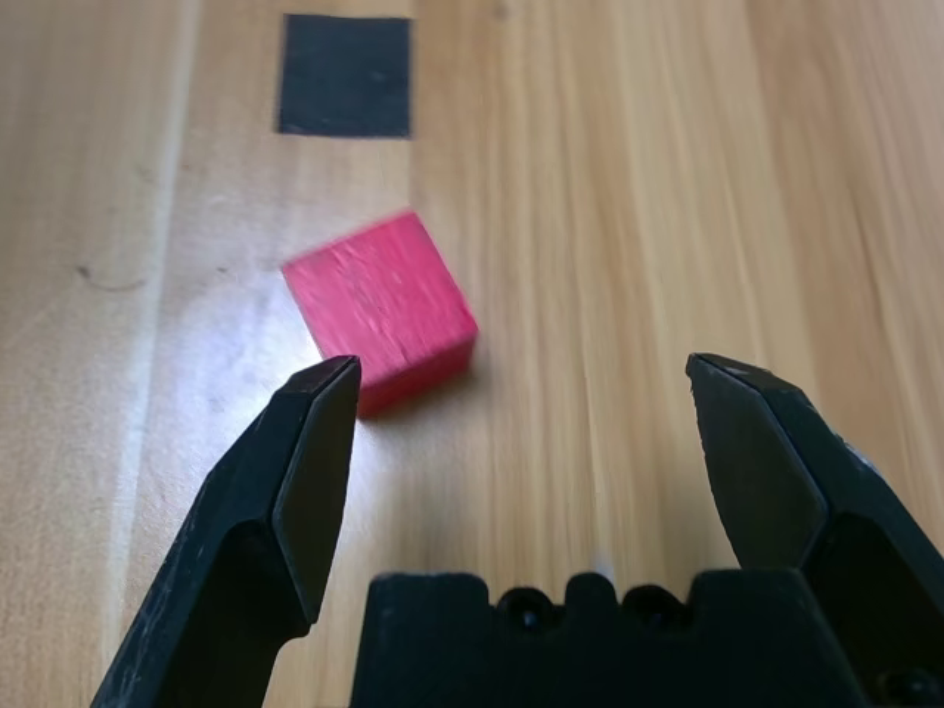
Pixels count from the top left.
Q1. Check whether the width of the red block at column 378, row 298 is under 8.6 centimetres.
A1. Yes.

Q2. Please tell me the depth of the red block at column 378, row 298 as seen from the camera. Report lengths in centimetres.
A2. 15

